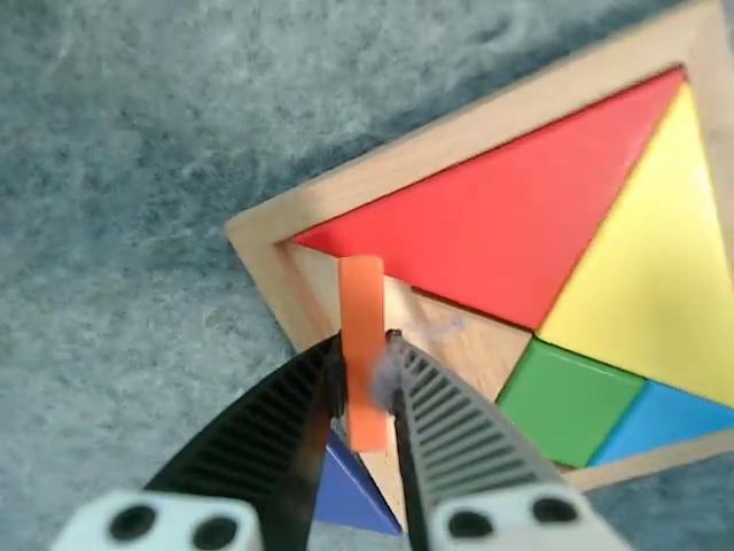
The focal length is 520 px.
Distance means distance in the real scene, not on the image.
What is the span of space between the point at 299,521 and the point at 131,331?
8.9cm

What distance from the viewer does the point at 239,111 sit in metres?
0.129

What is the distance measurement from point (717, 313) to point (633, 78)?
6.5cm

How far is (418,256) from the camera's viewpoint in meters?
0.131

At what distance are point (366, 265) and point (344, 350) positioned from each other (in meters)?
0.021

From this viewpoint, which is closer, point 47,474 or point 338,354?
point 338,354

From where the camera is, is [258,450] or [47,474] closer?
[258,450]

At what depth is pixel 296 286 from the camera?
5.50 inches

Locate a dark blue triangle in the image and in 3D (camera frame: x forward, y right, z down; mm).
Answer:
(344, 493), at (166, -7, 69)

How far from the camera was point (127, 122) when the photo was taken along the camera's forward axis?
0.430ft

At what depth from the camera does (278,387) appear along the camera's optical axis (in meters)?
0.108

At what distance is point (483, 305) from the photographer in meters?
0.135

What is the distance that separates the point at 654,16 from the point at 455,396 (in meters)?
0.094

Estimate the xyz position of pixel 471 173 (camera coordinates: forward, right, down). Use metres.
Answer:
(0.122, 0.025, -0.024)

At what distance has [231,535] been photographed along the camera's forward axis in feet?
0.241

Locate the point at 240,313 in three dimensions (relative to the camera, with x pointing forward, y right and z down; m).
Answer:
(0.152, -0.037, 0.011)

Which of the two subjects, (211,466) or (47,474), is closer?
(211,466)

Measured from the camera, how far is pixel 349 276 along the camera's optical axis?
4.57 inches
